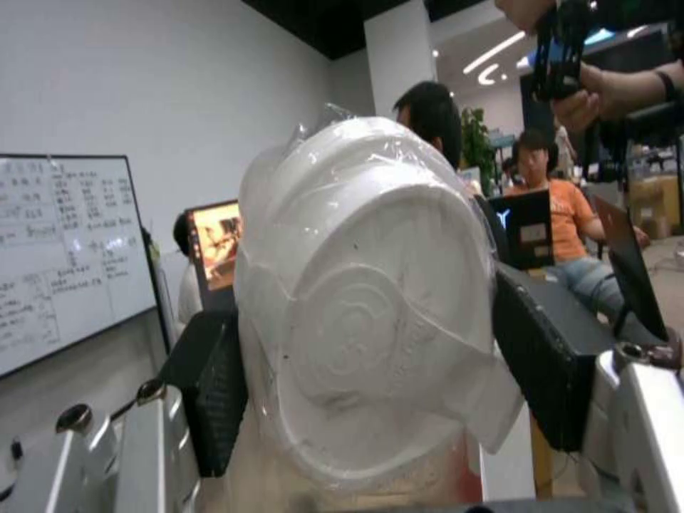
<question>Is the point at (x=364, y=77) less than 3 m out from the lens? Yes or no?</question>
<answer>No.</answer>
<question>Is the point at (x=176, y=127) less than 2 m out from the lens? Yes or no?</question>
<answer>No.</answer>
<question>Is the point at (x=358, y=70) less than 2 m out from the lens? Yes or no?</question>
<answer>No.</answer>
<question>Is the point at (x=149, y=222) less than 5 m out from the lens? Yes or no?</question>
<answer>Yes.</answer>
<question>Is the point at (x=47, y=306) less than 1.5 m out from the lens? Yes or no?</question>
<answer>No.</answer>
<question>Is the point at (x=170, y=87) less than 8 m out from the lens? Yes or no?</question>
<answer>Yes.</answer>
